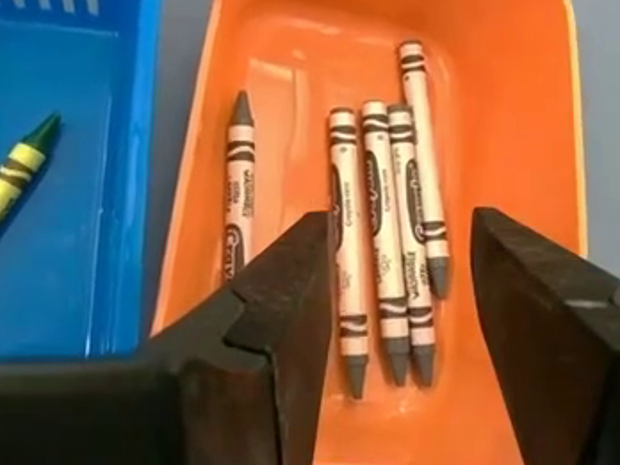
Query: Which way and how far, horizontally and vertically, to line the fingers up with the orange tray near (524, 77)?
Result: Right 4.5 cm, up 1.3 cm
